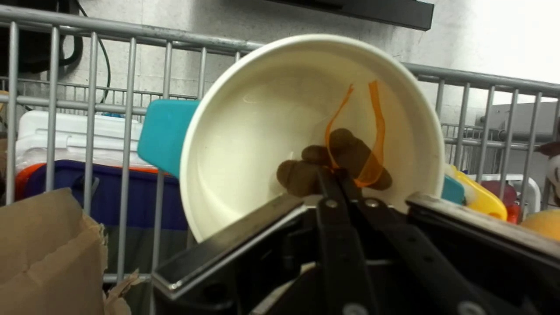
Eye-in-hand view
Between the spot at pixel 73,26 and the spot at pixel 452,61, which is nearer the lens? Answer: spot at pixel 73,26
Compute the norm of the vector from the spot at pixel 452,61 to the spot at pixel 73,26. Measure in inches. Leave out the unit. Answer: 42.5
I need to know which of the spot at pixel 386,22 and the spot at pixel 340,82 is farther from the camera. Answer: spot at pixel 386,22
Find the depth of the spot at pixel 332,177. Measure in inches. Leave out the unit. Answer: 6.1
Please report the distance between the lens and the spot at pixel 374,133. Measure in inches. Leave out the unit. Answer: 6.7
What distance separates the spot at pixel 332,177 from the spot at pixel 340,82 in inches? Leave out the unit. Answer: 1.9
